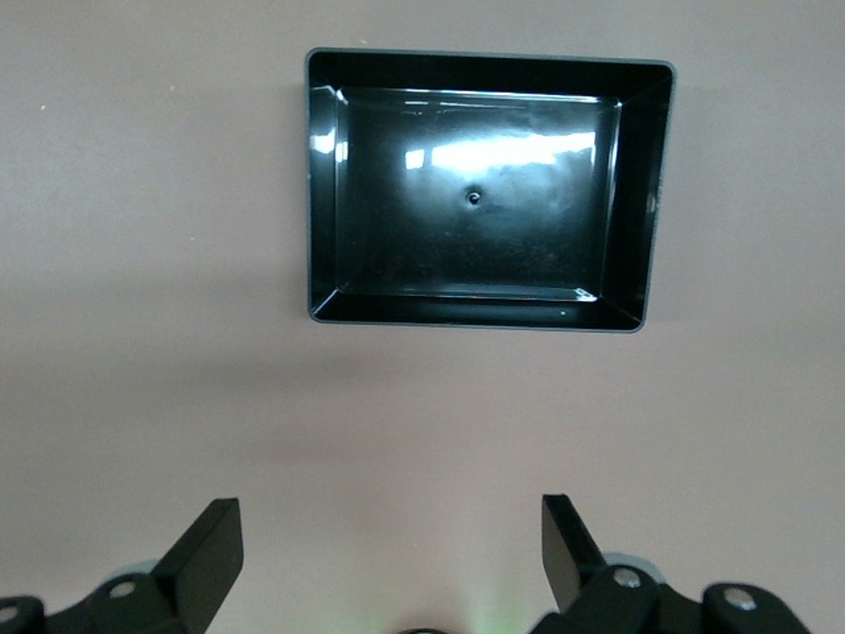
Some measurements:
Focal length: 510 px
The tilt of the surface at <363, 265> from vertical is 90°.
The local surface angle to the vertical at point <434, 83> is 11°.
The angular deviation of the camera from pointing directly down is 13°.
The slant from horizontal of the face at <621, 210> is 83°.
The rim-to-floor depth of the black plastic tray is 8 cm.
